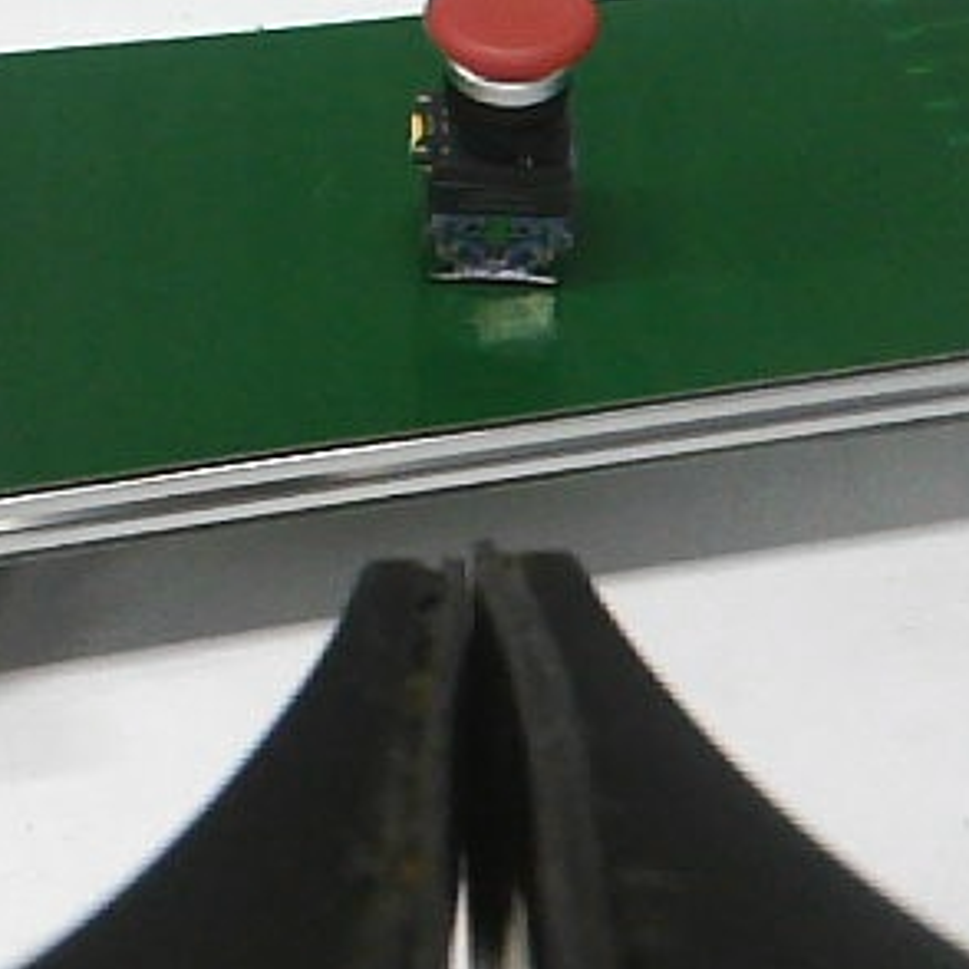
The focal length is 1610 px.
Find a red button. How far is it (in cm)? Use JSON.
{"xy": [505, 21], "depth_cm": 35.0}
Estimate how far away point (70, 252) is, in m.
0.401
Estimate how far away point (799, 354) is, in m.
0.386
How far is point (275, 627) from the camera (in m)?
0.411
